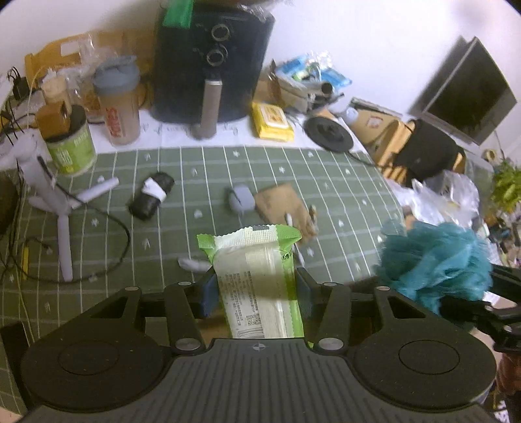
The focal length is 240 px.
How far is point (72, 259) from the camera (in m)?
0.317
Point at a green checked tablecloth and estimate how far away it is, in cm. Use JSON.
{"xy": [325, 182], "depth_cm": 55.2}
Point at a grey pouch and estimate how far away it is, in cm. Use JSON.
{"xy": [241, 200], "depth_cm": 43.5}
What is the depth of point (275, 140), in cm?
58.3
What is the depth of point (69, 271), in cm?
30.1
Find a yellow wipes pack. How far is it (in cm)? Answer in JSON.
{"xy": [272, 122], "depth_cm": 55.8}
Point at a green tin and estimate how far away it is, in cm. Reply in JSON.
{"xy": [70, 146], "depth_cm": 32.9}
